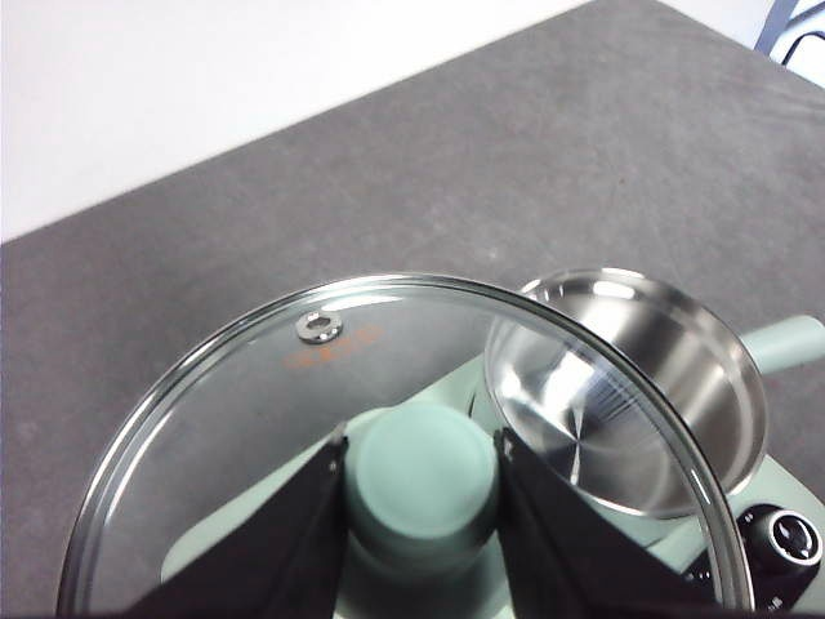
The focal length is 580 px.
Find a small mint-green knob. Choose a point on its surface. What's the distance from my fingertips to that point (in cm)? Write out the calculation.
Where the fingertips would meet: pixel (426, 450), depth ≈ 12.3 cm
Small mint-green knob: pixel (422, 476), depth ≈ 10.6 cm
Ahead = object depth − fingertip depth = 10.6 − 12.3 = -1.7 cm
Right of the fingertips ≈ -0.1 cm
Down from the fingertips ≈ 0.1 cm
Total distance = √(ahead² + right² + down²) = √((-1.7)² + (-0.1)² + 0.1²) = 1.7 cm
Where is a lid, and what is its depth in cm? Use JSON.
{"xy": [379, 353], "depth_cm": 17.5}
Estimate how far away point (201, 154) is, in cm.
61.3
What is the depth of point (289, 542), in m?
0.081
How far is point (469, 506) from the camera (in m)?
0.103
